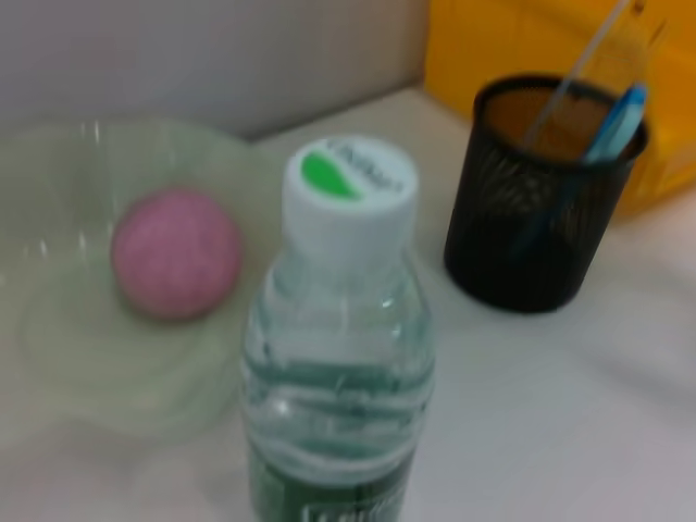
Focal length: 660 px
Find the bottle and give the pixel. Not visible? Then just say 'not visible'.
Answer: x=336, y=359
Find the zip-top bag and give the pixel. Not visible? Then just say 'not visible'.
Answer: not visible
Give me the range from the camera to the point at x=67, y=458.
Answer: around 287 millimetres
